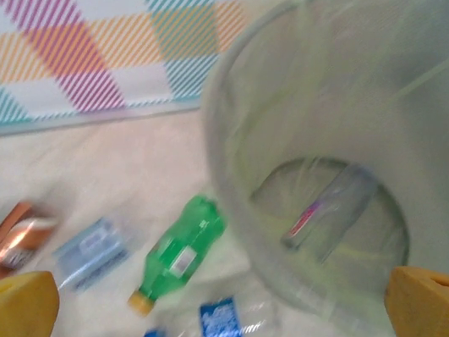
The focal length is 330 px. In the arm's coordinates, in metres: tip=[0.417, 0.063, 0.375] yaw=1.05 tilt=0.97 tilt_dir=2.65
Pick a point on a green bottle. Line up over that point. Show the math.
Green bottle: pixel (177, 255)
Going straight down, the gripper lands at: (233, 333)
Offset right in the image ≈ -0.064 m
Offset up in the image ≈ 0.085 m
Image right, in the arm's axes = (cos(yaw), sin(yaw)) = (cos(1.05), sin(1.05)) = (0.498, 0.867)
Image up, in the arm's axes = (-sin(yaw), cos(yaw)) = (-0.867, 0.498)
Move = offset right × image right + offset up × image up = -0.064 × (0.498, 0.867) + 0.085 × (-0.867, 0.498) = (-0.106, -0.013) m
New position = tip + move = (0.417, 0.063) + (-0.106, -0.013) = (0.311, 0.050) m
Distance to move = √((-0.106)² + (-0.013)²) = 0.107 m
Lined up already (within 0.02 m)? 0.107 ≥ 0.02, so no
